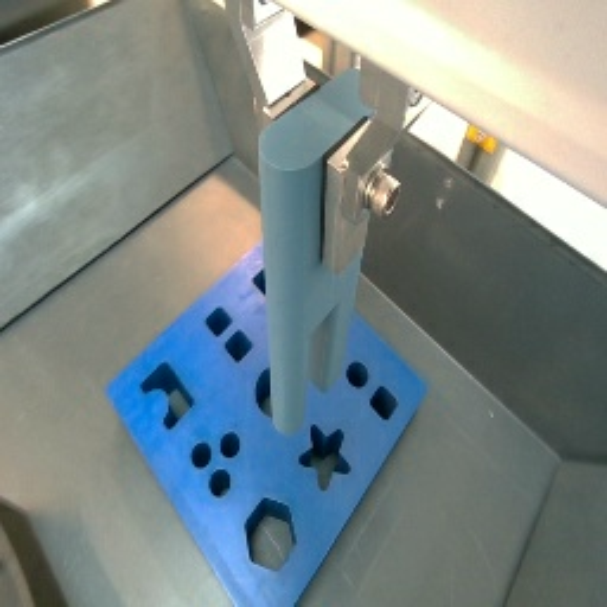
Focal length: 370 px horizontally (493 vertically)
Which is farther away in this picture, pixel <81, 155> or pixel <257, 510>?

Pixel <81, 155>

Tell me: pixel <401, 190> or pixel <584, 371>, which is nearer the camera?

Pixel <584, 371>

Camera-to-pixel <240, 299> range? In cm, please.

Around 40.9 cm

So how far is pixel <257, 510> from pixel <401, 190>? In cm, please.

Around 29.6 cm

